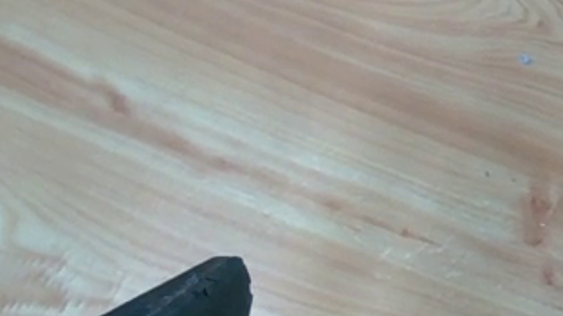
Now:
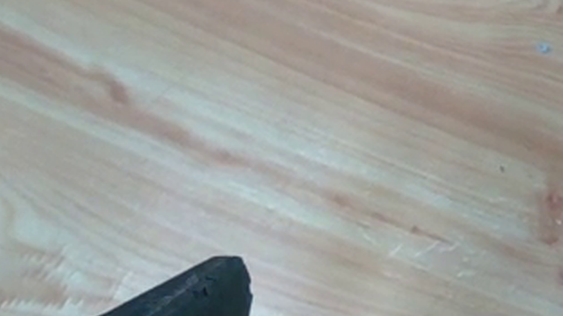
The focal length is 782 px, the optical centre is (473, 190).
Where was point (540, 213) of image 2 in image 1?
[524, 216]
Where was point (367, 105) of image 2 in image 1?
[358, 114]
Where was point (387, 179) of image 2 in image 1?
[377, 184]
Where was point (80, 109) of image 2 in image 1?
[82, 119]
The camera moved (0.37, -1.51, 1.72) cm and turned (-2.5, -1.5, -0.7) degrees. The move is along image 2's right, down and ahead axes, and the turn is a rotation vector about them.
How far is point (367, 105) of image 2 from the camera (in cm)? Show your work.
Match in image 1: (358, 114)
Lens distortion: small
With the camera's turn undone = (358, 114) rotated by (2.5, 1.5, 0.7) degrees = (379, 78)
Disparity in y = 78 - 105 = -27 px
Pixels from centre = 78 - 190 = -112 px
Depth = (focal length * move down - pixels from centre * move ahead) / disparity = (782 * (-1.51) - (-112) * 1.72) / (-27) = (-1180.82 - (-192.64)) / (-27) = -988.18 / (-27) = 36.6 cm
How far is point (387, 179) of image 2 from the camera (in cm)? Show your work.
Match in image 1: (377, 184)
Lens distortion: small
With the camera's turn undone = (377, 184) rotated by (2.5, 1.5, 0.7) degrees = (398, 149)
Disparity in y = 149 - 179 = -30 px
Pixels from centre = 149 - 190 = -41 px
Depth = (focal length * move down - pixels from centre * move ahead) / disparity = (782 * (-1.51) - (-41) * 1.72) / (-30) = (-1180.82 - (-70.52)) / (-30) = -1110.3 / (-30) = 37.0 cm
